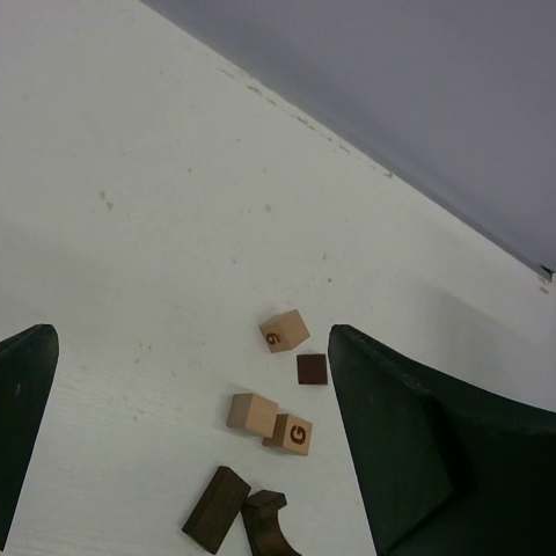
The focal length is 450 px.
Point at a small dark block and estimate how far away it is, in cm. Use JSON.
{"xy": [311, 368], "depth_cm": 45.6}
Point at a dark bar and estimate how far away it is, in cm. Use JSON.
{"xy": [217, 525], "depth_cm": 35.8}
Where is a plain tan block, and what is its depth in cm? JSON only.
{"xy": [251, 412], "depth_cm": 38.4}
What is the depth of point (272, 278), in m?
0.47
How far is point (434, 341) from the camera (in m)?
0.59
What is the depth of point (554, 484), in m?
0.05
